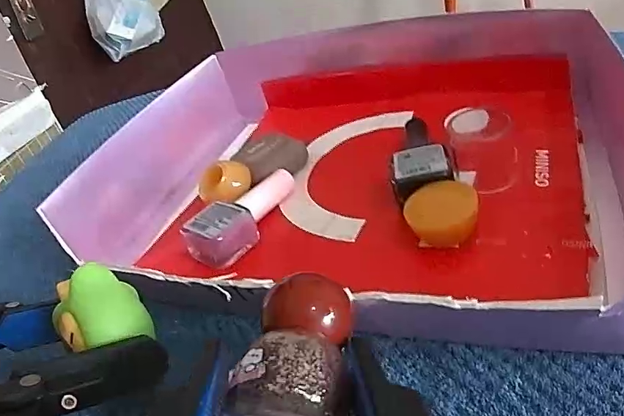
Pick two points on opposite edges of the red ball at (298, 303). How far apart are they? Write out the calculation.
Actual size ≈ 2.4 cm
Edges: (265, 298), (351, 313)
Size in pixels = sqrt((351 - 265)^2 + (313 - 298)^2) = 87 px
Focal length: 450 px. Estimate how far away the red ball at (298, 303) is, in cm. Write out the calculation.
Depth = focal length * actual size / size in pixels = 450 * 2.4 / 87 = 12.4 cm
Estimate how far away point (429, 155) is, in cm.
23.9
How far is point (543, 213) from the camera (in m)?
0.199
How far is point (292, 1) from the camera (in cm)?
136.7
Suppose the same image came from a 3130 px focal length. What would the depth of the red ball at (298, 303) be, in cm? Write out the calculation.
Depth = focal length * actual size / size in pixels = 3130 * 2.4 / 87 = 86.3 cm
